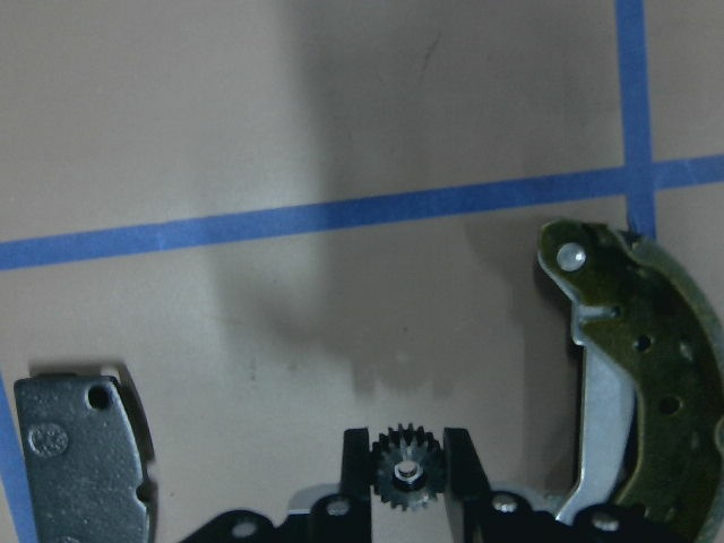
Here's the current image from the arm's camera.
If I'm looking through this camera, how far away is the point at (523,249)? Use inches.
The distance between the lens and the point at (523,249) is 7.5 inches.
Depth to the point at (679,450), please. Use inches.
From the lens, the point at (679,450) is about 7.3 inches away.
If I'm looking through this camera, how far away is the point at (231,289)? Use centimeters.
The depth of the point at (231,289) is 18.7 centimeters.
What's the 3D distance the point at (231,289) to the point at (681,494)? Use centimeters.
distance from the point at (231,289) to the point at (681,494) is roughly 17.7 centimeters
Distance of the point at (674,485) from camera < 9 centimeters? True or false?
false
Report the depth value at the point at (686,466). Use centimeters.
Looking through the camera, the point at (686,466) is about 18.5 centimeters away.
